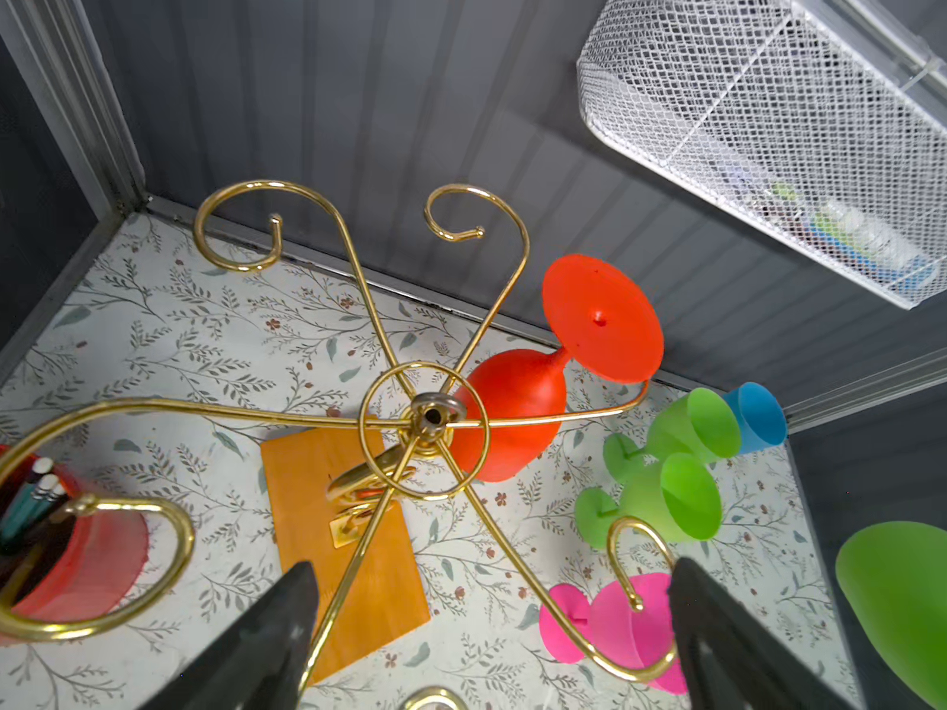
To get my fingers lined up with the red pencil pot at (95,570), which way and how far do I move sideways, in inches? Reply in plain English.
Measured sideways from the fingers, the position of the red pencil pot at (95,570) is 10.4 in left.

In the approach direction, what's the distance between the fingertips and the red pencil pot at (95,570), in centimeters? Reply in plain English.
Ignoring sideways offset, the red pencil pot at (95,570) is ahead of the fingertips along the tool axis by 12.1 cm.

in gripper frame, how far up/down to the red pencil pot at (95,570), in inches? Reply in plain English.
The gripper's vertical error to the red pencil pot at (95,570), expressed in its own frame, is 6.0 in down.

